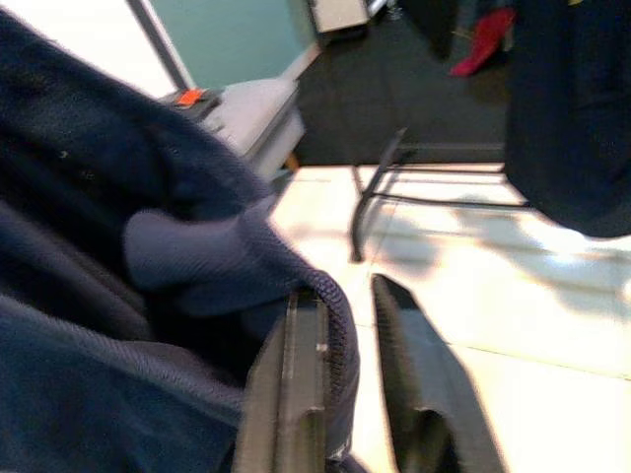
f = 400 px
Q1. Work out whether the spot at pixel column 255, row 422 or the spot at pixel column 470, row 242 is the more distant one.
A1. the spot at pixel column 470, row 242

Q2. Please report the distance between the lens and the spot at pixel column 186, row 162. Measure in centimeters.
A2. 12.6 centimetres

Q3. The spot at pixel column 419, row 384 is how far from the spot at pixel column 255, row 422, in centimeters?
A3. 2.9 centimetres

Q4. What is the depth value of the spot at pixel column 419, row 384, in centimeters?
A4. 7.0 centimetres

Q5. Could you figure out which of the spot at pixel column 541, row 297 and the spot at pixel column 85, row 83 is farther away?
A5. the spot at pixel column 541, row 297

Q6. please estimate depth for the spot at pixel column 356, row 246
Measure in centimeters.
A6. 99.9 centimetres

